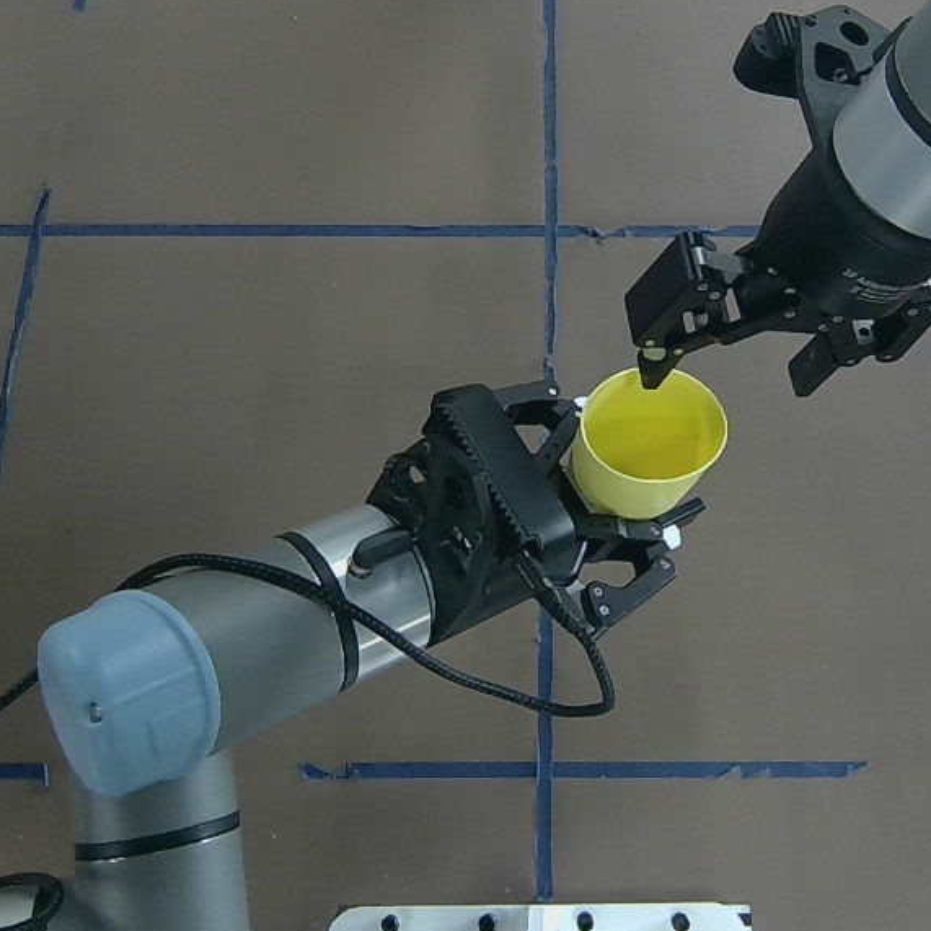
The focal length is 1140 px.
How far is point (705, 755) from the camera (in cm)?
76.1
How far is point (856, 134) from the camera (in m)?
0.45
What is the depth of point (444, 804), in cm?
74.7
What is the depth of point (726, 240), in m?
0.90
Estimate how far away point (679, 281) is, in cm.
51.1
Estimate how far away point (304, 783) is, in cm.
75.6
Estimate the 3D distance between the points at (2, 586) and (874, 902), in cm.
62.4
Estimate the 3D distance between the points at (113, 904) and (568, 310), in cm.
50.1
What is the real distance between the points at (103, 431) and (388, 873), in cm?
37.1
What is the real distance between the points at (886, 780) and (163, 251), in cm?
65.4
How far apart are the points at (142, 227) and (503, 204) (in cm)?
28.3
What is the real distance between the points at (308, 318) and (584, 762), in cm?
38.2
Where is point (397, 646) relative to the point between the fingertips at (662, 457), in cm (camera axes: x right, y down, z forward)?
-12.8, 7.2, -14.1
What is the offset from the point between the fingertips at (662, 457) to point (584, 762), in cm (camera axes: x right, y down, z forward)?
-4.3, 21.3, 11.8
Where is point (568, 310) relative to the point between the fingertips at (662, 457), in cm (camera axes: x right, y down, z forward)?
-5.5, -9.4, 22.7
